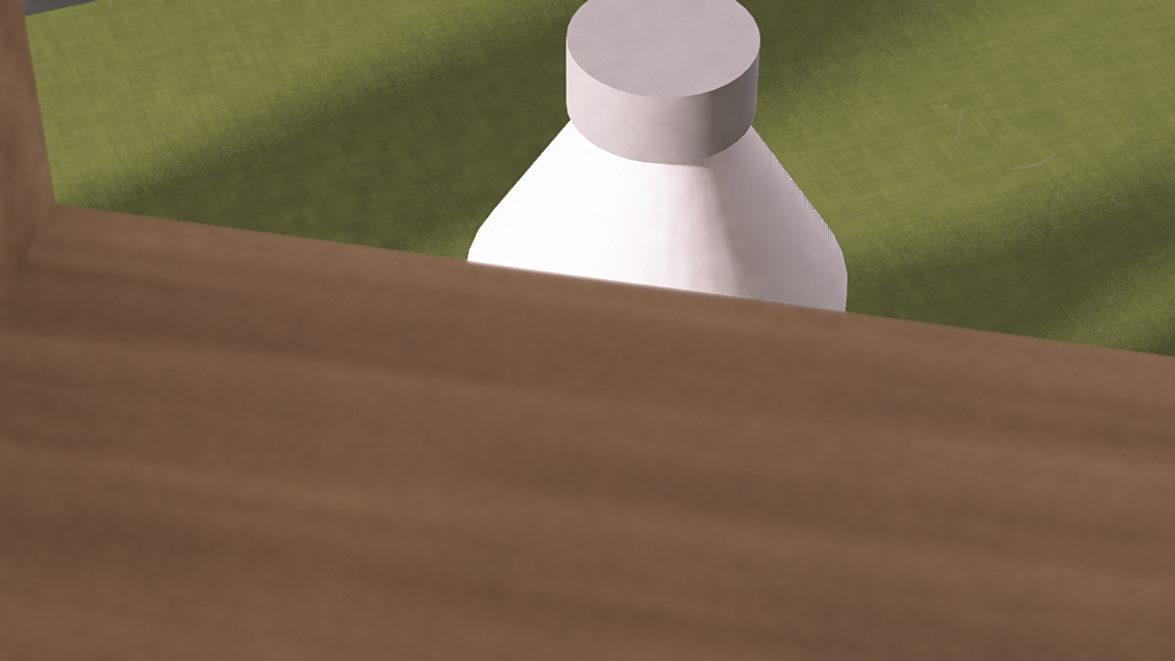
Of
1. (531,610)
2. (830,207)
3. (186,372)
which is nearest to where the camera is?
(531,610)

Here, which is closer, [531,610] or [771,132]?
[531,610]

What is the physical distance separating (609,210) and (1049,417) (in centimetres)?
18.9

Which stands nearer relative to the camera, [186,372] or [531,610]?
[531,610]

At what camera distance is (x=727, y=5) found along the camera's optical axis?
439 millimetres

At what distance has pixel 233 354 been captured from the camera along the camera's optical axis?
26.1 cm

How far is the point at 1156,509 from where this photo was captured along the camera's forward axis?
0.247m

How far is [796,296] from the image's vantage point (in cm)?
45.0

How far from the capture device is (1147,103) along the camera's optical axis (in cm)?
68.1

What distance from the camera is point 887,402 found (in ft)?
0.844

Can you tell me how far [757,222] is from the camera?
17.48 inches

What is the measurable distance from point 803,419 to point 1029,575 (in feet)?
0.087

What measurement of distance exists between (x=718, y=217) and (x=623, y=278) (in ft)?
0.058

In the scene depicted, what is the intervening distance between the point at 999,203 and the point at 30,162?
413 millimetres

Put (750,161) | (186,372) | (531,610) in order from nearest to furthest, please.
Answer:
1. (531,610)
2. (186,372)
3. (750,161)

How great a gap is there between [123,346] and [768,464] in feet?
0.202

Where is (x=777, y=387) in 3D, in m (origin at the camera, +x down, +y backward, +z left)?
(0.005, -0.258, -0.018)

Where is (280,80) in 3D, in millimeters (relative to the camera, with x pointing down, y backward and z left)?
(-61, -686, 75)

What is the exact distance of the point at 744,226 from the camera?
0.442 meters

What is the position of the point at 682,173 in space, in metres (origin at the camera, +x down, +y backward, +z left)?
(-0.025, -0.436, -0.015)

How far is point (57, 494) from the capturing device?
0.814 feet
